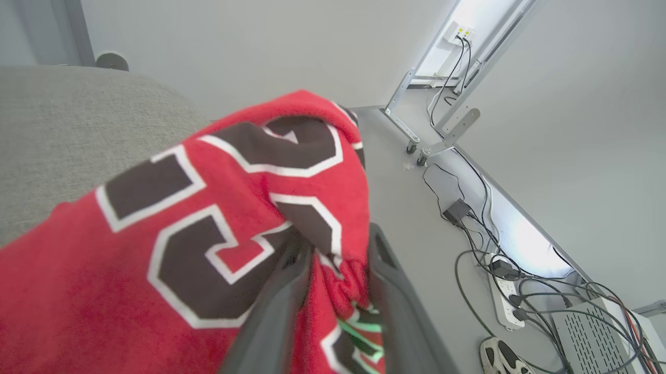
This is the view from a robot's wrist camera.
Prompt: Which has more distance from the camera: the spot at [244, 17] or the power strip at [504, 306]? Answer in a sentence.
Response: The power strip at [504, 306] is deeper.

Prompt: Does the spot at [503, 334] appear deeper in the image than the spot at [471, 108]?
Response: No.

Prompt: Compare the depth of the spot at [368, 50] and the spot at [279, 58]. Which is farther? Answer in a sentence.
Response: That would be the spot at [368, 50].

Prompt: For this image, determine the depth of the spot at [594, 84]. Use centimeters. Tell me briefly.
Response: 57.1 centimeters.

